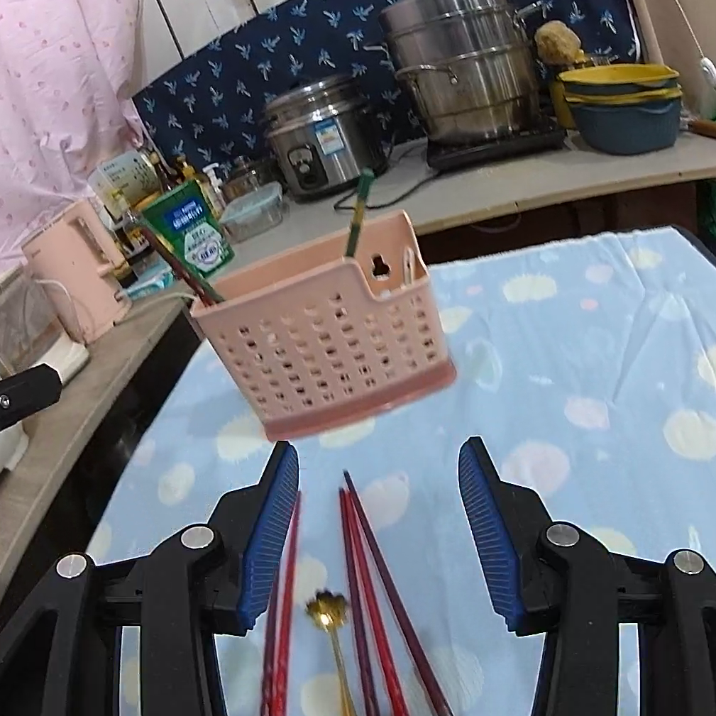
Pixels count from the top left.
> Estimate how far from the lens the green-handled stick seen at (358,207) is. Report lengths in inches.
11.0 in
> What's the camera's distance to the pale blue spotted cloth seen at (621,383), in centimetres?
31.4 cm
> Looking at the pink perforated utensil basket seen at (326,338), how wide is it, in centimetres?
17.8 cm
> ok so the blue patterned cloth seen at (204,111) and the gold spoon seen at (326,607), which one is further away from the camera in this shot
The blue patterned cloth
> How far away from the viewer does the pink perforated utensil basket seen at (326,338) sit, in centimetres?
34.4 cm
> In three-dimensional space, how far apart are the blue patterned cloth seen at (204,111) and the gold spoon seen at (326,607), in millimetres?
1325 mm
